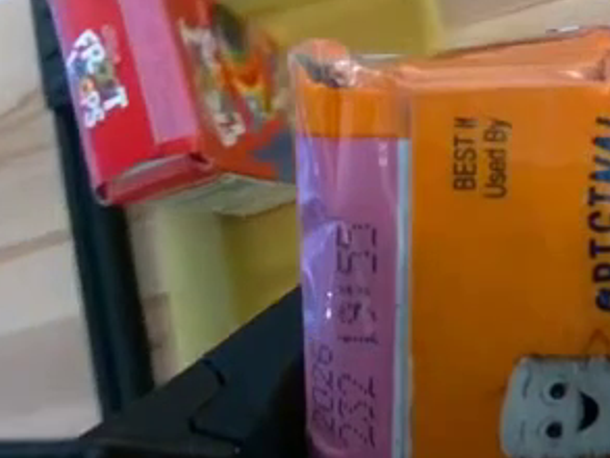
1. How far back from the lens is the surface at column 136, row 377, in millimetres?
I'd say 321 millimetres.
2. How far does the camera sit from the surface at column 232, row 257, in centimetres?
32.1 centimetres.
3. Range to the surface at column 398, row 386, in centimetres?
6.4 centimetres from the camera.
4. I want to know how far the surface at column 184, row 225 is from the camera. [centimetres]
Looks like 29.5 centimetres.
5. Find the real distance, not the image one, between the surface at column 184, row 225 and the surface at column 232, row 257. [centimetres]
Somewhere around 3.5 centimetres.
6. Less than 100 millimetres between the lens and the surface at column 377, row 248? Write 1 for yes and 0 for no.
1
